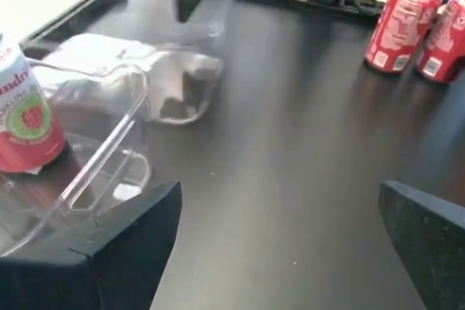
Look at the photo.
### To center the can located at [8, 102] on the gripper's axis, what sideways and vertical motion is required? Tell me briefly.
20.1 cm left and 0.6 cm up in the gripper's frame.

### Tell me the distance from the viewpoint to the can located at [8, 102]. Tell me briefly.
About 23.3 cm from the camera.

